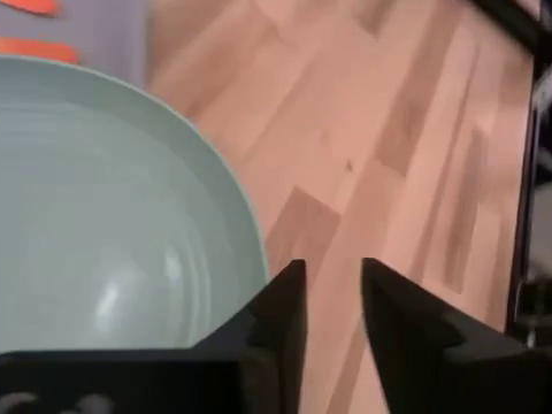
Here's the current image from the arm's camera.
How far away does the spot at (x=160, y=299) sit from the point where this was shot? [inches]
9.0in
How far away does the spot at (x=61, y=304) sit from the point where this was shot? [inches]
8.2in
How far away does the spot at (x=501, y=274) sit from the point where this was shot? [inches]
13.8in
